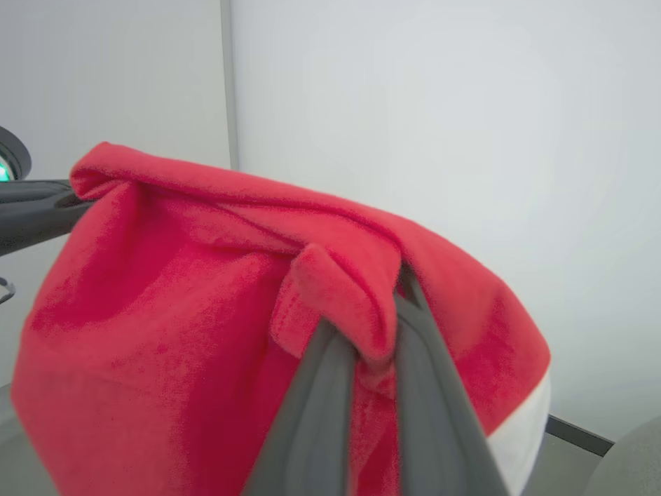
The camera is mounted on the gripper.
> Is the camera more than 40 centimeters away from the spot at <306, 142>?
Yes.
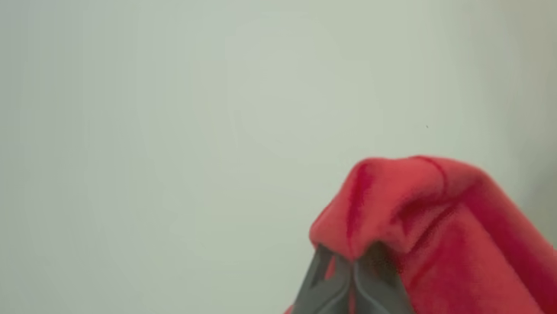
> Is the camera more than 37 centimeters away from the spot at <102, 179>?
Yes.
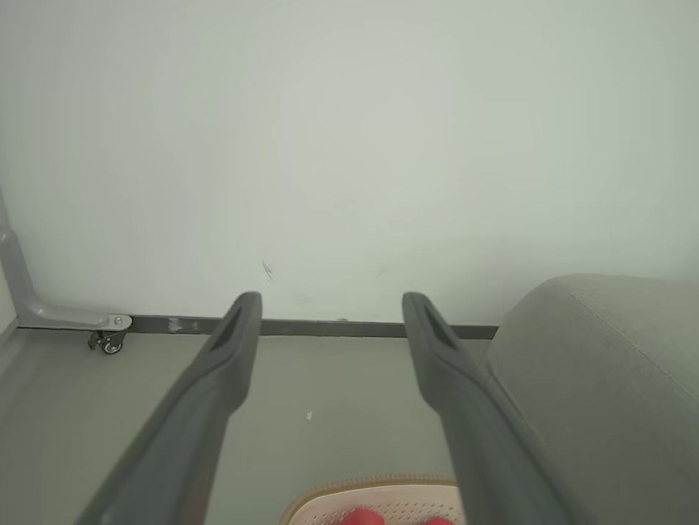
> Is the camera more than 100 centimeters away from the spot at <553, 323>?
No.
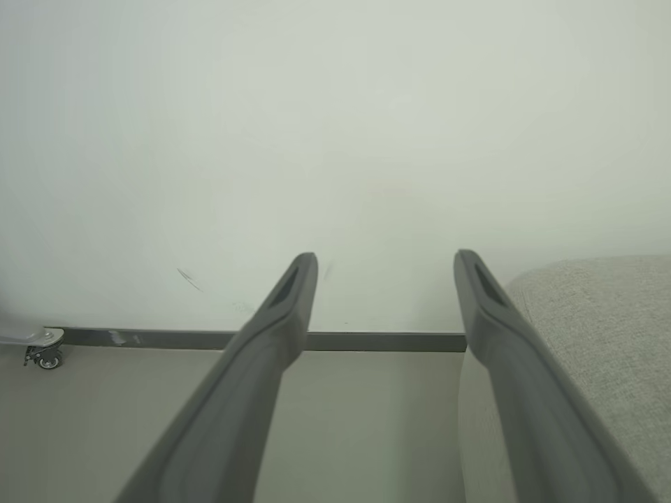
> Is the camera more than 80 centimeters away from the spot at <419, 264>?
No.
